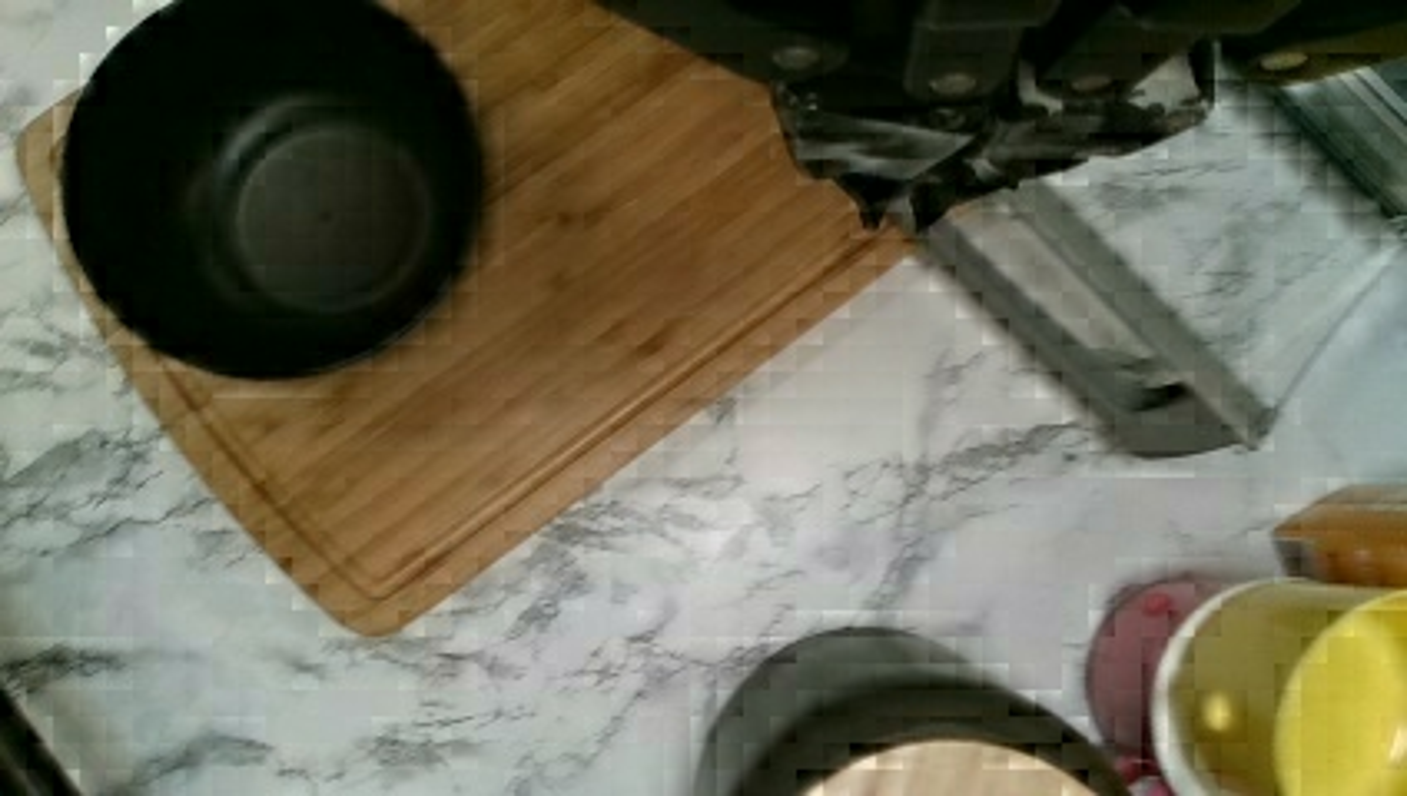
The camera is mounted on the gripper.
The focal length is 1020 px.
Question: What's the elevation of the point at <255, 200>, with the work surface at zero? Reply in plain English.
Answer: Relative to the work surface, the height of the point at <255, 200> is 2.4 centimetres.

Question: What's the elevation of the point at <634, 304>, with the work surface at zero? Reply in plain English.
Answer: Measured up from the work surface, the point at <634, 304> is at 1.6 centimetres.

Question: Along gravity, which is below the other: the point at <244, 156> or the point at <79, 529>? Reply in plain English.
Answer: Of the point at <244, 156> and the point at <79, 529>, the point at <79, 529> is lower.

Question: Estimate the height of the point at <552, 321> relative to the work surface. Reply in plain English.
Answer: Relative to the work surface, the height of the point at <552, 321> is 1.7 centimetres.

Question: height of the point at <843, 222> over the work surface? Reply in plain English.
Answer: Relative to the work surface, the height of the point at <843, 222> is 1.6 centimetres.

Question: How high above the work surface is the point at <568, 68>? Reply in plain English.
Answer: The point at <568, 68> is 2.0 centimetres above the work surface.

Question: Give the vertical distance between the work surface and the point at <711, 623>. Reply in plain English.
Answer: Measured up from the work surface, the point at <711, 623> is at 0.0 centimetres.

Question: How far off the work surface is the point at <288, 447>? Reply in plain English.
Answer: Relative to the work surface, the height of the point at <288, 447> is 1.9 centimetres.

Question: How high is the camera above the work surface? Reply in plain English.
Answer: The camera is 49.6 centimetres above the work surface.

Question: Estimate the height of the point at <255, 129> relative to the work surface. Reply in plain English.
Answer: Relative to the work surface, the height of the point at <255, 129> is 2.8 centimetres.

